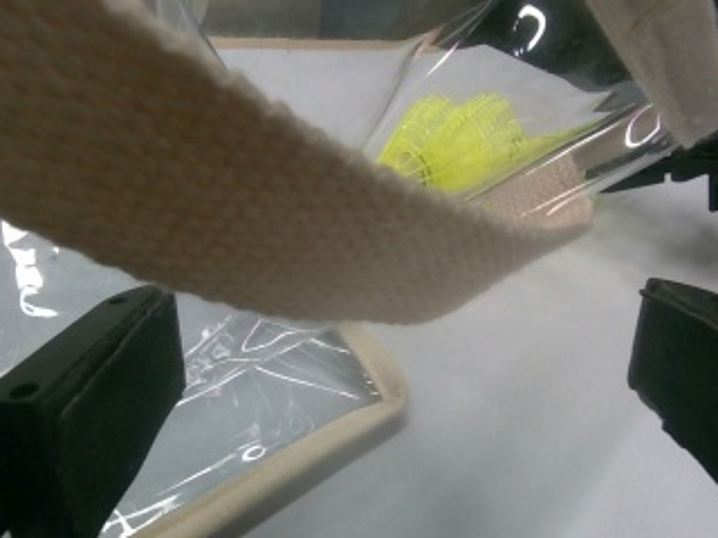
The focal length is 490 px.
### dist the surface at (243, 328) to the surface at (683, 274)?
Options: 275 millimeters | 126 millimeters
275 millimeters

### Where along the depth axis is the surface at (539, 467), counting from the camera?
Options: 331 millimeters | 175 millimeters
175 millimeters

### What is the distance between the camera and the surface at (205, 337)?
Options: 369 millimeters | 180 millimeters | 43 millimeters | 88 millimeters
180 millimeters

